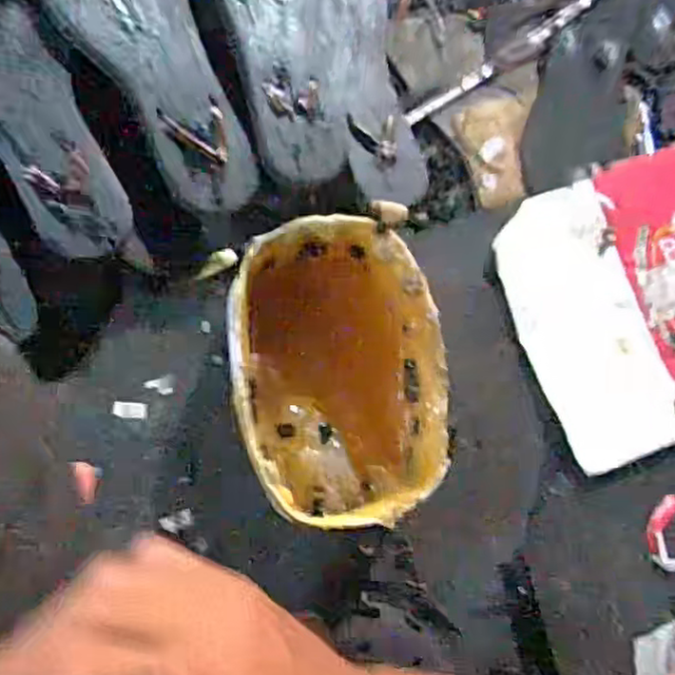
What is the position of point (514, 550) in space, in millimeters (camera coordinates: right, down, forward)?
(136, 168, 531)

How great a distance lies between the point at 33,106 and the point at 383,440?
1.051 feet

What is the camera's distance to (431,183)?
22.11 inches

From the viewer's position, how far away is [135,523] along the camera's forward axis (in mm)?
466

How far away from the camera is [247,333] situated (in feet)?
1.449

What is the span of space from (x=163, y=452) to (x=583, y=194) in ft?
1.302

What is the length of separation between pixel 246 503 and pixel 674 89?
0.490m

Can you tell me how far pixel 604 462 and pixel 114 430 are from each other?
1.242 ft

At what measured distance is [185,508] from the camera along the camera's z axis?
0.479m

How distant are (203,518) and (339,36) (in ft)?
1.210

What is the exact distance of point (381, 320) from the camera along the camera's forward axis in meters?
0.459

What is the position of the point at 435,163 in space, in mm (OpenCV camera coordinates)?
(72, -131, 566)

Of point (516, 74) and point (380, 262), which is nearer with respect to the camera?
point (380, 262)

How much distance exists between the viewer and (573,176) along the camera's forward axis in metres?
0.604

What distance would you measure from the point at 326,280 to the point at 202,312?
0.341 feet

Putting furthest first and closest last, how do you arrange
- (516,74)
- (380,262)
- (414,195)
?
(516,74) → (414,195) → (380,262)

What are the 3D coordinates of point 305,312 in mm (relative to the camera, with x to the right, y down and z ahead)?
(-23, -15, 459)

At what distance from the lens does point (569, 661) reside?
51.3cm

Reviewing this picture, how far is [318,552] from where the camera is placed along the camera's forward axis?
47.9cm

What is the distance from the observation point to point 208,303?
0.502 meters

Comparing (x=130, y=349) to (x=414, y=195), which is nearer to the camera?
(x=130, y=349)

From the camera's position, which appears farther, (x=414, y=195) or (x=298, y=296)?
(x=414, y=195)

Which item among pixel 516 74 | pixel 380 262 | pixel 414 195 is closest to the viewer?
pixel 380 262
